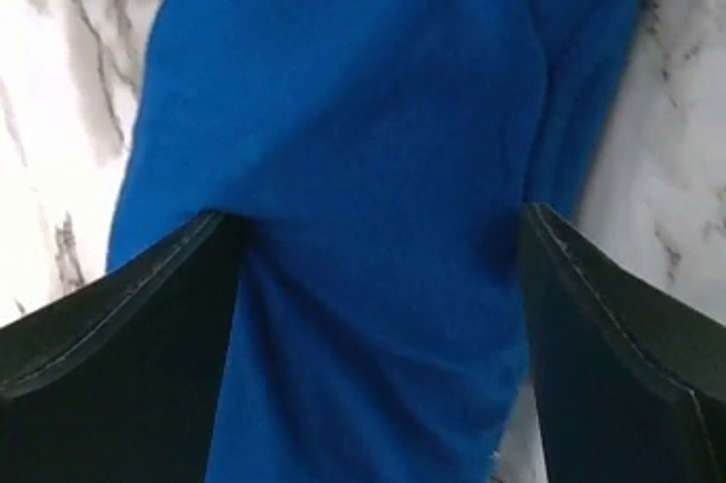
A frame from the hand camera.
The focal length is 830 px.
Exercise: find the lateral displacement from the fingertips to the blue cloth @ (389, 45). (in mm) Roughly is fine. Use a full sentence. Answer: The side-to-side move that centers the gripper on the blue cloth is 3mm right.
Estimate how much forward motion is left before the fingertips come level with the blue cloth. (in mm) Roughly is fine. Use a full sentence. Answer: The axial distance from the jaws to the blue cloth is 19mm.
